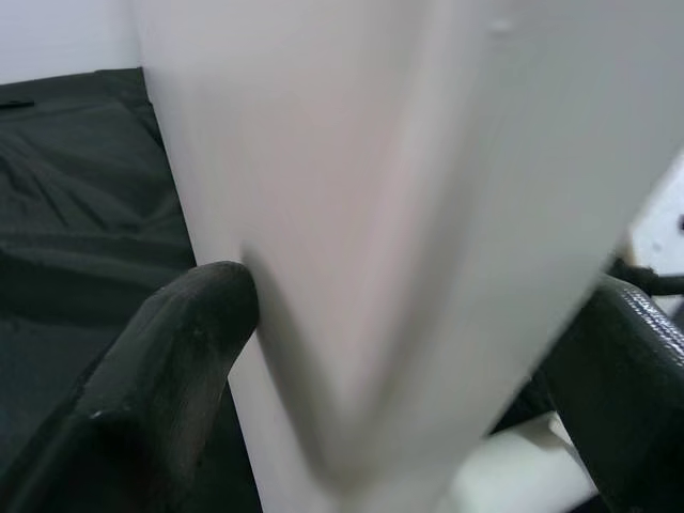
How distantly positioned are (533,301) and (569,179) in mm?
20

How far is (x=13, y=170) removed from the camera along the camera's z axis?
0.359 metres

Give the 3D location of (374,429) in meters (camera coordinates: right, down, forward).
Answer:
(0.005, 0.027, 0.069)

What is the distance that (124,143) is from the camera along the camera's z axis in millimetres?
411

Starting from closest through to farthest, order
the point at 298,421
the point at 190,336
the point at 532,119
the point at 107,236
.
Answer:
the point at 532,119, the point at 190,336, the point at 298,421, the point at 107,236

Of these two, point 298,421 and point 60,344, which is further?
point 60,344

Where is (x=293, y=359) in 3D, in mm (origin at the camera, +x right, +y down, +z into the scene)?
(-11, 21, 88)

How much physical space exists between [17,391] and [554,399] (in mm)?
248

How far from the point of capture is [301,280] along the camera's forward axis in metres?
0.075

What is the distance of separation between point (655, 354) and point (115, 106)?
537 millimetres

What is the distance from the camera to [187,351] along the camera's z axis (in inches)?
2.62

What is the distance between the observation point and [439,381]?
0.066 metres

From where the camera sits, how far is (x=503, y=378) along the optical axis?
7.3 centimetres

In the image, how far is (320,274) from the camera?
0.224 feet

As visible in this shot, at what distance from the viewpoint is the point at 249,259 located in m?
0.105

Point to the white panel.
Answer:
(405, 214)

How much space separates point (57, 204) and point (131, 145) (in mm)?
104

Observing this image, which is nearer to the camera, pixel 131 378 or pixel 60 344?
pixel 131 378
